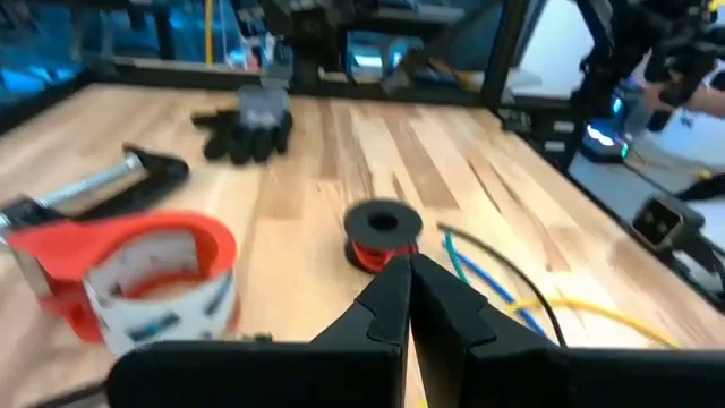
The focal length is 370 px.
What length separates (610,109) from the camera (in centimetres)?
77.4

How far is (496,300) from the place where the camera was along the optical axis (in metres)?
0.303

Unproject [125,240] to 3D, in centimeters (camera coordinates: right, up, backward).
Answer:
(-15.8, -2.2, -23.9)

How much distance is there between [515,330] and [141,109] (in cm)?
64.3

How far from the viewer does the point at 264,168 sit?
444 millimetres

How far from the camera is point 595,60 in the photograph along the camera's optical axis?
730 millimetres

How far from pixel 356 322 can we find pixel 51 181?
45.2 centimetres

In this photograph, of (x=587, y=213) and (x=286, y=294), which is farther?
(x=587, y=213)

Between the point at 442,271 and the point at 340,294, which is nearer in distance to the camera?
the point at 442,271

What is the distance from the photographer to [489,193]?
0.455 m

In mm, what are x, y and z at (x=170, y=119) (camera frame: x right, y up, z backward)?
(-288, 130, -537)

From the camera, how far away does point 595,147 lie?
8.506 feet

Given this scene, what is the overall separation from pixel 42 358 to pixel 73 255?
0.222ft

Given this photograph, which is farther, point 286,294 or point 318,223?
point 318,223

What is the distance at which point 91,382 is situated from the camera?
21.4cm

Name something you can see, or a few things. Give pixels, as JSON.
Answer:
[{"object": "red wire", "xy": [370, 252]}]

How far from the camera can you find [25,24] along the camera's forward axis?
2.522 metres

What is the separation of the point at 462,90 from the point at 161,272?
66.1cm
